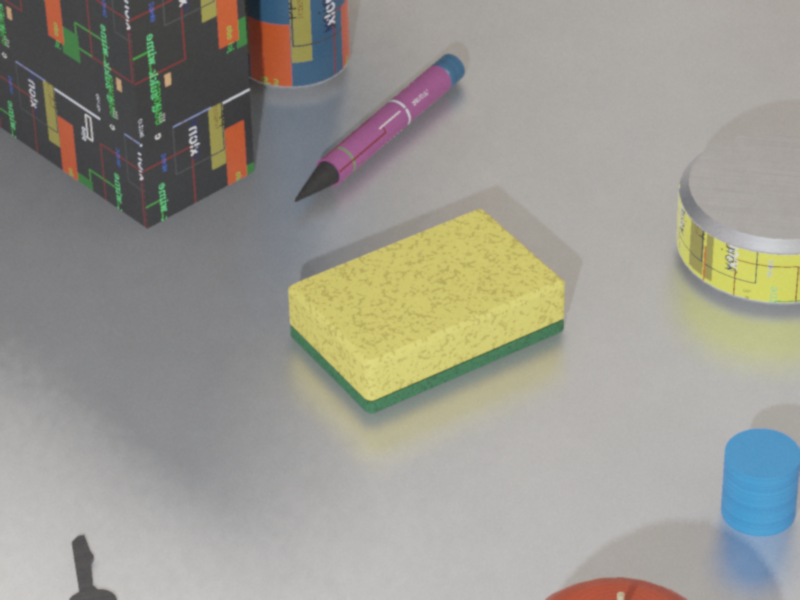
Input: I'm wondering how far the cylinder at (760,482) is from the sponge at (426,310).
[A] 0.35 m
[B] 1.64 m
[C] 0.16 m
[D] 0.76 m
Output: [C] 0.16 m
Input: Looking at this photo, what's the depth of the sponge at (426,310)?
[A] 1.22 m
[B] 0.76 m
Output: [A] 1.22 m
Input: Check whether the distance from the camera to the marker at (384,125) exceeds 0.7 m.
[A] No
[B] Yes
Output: [B] Yes
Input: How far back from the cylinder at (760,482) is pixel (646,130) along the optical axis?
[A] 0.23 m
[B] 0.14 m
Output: [A] 0.23 m
